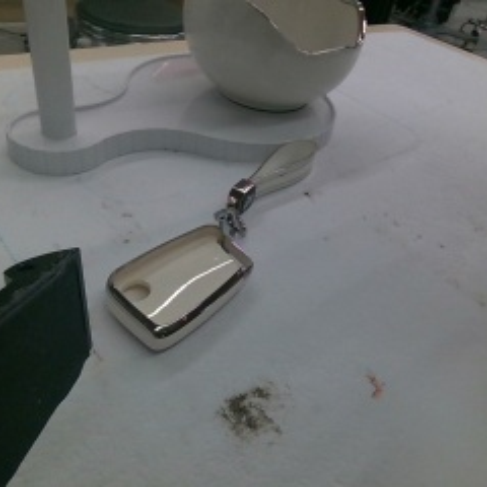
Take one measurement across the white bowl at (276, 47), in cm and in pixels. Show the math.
Physical size ~ 11.6 cm
Edges: (193, 55), (356, 55)
Size in pixels = 356 - 193 = 163 px
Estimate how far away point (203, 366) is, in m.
0.180
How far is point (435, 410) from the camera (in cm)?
18.3
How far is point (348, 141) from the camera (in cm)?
35.9
